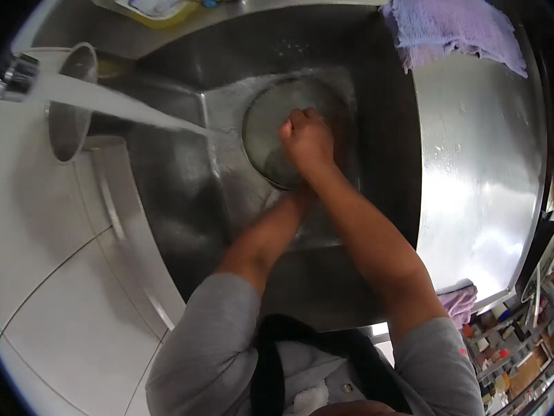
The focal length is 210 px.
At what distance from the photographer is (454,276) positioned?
276 millimetres

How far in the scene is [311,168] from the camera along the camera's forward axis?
12.62 inches

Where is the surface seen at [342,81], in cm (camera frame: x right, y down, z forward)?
(15.6, -31.4, 44.1)

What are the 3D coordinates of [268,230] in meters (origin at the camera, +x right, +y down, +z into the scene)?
(-0.015, 0.036, 0.343)

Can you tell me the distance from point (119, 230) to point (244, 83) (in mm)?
444

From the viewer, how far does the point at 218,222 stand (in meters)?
0.56

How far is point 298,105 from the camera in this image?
0.47 metres

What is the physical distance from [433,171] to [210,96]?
20.92 inches

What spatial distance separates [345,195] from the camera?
0.959ft

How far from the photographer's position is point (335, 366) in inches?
6.80

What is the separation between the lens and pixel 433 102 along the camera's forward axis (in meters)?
0.19

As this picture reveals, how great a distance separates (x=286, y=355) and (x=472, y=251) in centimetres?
36.1

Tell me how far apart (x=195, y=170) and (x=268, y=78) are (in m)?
0.29

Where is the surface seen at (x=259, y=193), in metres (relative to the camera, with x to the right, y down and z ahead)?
(-0.052, -0.042, 0.640)

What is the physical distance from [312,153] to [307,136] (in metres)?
0.03

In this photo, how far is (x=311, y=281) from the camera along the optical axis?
0.62 metres

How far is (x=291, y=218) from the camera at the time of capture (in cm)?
39.5
